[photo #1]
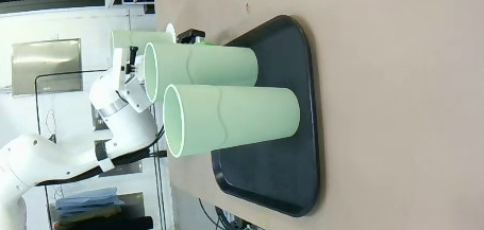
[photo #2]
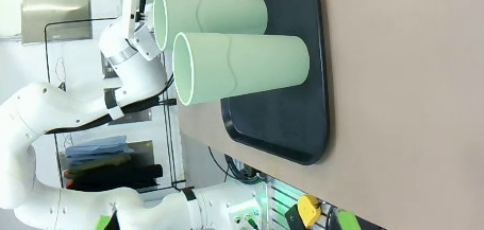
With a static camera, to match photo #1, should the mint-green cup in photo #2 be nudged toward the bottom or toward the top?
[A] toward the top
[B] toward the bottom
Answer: [B]
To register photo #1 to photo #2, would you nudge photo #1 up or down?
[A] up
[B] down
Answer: [A]
